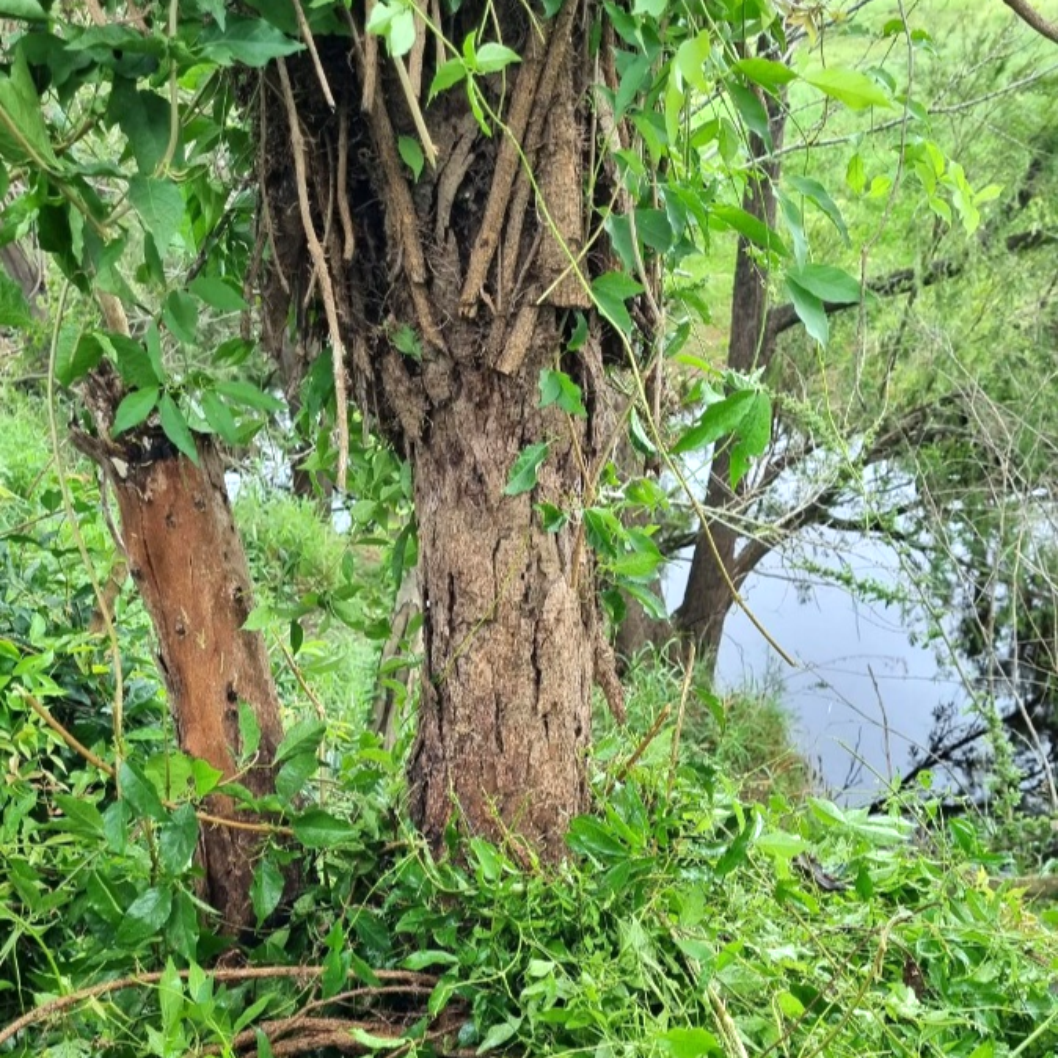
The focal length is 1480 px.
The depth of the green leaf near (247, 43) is 1.81 metres.
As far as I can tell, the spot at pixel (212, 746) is 2.23 metres from the camera.
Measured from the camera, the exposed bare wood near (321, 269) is 2.04 metres away.
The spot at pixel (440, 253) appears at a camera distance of 2.11 metres.
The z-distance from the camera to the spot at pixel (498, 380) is 2.14 metres.
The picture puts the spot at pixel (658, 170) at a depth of 2.18 metres.
